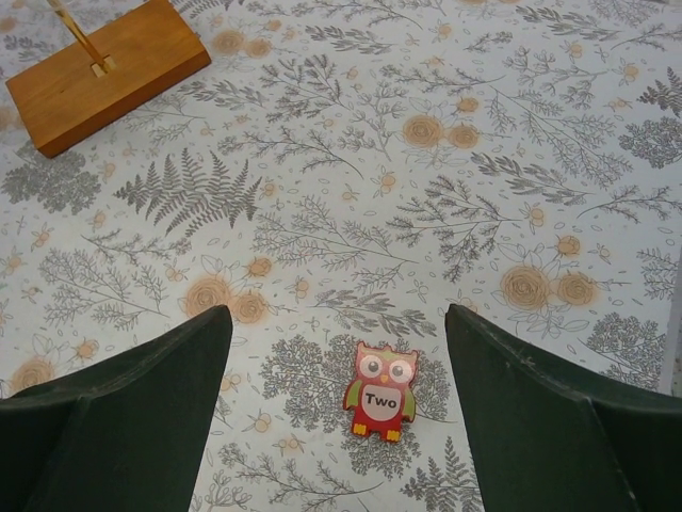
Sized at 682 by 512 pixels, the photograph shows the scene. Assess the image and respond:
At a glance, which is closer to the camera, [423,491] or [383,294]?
[423,491]

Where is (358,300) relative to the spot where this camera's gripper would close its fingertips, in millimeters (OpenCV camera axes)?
(16, 15, 216)

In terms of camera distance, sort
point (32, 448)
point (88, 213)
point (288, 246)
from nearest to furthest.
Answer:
point (32, 448), point (288, 246), point (88, 213)

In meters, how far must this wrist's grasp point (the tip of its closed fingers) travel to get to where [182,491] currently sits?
0.071

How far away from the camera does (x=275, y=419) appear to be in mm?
338

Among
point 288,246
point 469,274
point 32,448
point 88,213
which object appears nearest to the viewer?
point 32,448

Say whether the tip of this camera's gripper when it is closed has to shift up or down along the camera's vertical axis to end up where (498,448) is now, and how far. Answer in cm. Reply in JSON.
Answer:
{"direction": "down", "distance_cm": 2.6}

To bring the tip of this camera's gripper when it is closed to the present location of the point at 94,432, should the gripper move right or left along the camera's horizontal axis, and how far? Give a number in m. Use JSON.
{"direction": "left", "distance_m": 0.039}

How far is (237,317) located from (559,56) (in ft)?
1.382

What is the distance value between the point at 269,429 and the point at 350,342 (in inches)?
3.74

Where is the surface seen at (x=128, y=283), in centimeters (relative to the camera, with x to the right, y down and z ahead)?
(-20.2, 2.1, 39.5)

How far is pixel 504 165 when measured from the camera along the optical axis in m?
0.396

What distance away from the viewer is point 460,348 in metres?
0.131

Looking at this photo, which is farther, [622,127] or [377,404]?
[622,127]

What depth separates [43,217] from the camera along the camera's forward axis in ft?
1.422

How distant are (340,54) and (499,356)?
1.469ft

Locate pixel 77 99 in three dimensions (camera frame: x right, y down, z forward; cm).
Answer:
(-29.3, -17.8, 45.9)

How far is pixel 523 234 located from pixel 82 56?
0.522 m

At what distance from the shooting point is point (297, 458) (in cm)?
32.6

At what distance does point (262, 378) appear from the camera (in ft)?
1.151

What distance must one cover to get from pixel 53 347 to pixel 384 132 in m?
0.375

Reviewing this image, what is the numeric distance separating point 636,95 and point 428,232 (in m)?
0.253

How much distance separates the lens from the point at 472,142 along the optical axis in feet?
1.341

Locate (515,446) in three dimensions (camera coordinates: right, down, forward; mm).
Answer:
(38, 40, 90)

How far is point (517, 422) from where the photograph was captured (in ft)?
0.294

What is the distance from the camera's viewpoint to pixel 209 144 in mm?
443
